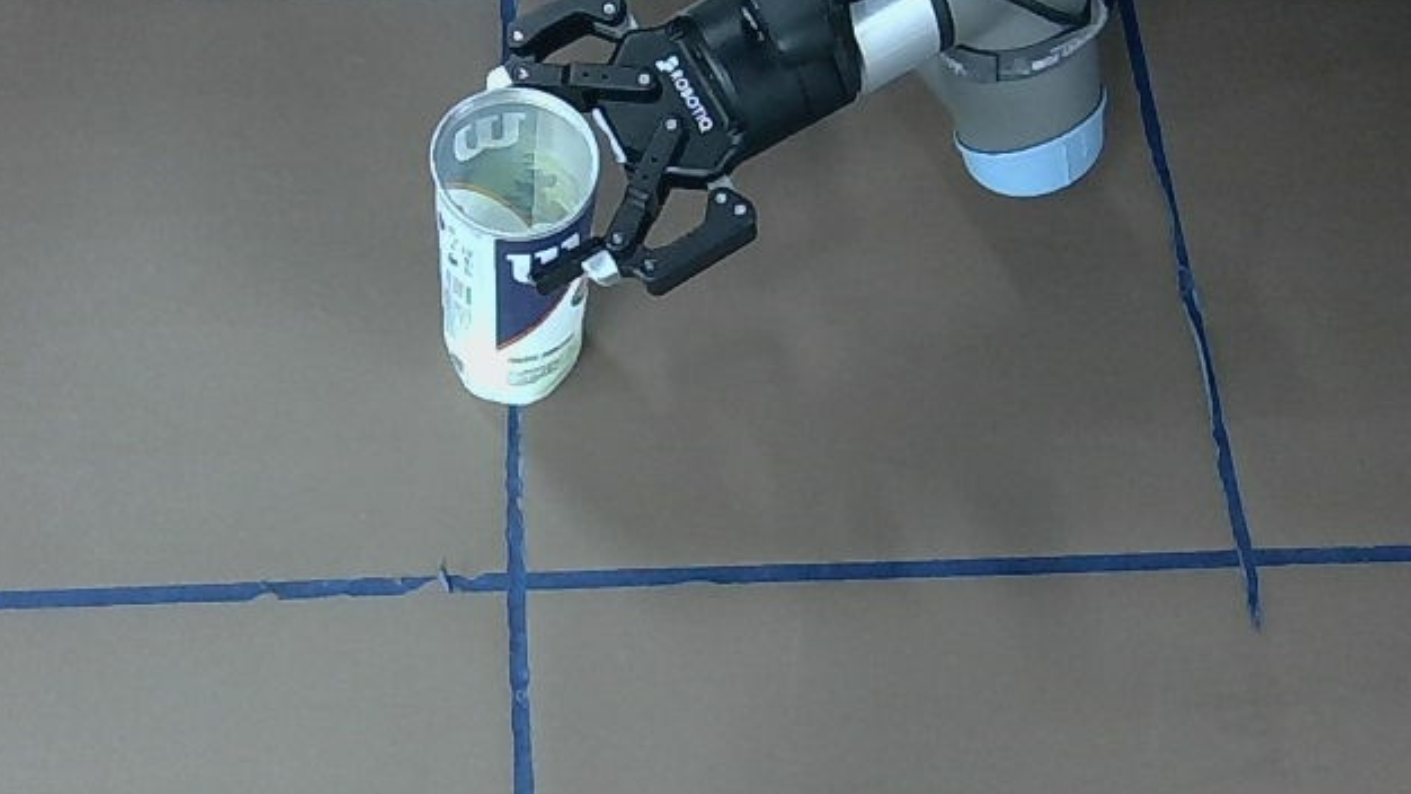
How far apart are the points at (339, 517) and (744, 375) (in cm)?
24.0
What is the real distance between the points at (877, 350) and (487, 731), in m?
0.313
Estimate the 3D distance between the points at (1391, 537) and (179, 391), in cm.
68.4
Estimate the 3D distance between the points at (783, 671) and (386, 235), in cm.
34.2
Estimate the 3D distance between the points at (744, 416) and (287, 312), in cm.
26.8
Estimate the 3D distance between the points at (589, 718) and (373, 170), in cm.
35.3
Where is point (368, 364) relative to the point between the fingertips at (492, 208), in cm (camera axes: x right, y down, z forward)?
-8.4, 6.9, 16.0
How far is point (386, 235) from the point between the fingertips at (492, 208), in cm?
21.0
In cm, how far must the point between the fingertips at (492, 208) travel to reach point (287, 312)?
21.6
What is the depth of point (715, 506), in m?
0.855
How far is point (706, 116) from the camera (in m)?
0.710
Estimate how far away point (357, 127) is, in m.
0.952
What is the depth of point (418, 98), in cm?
95.8
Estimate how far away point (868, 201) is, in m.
0.944
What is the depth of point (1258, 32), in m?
1.011
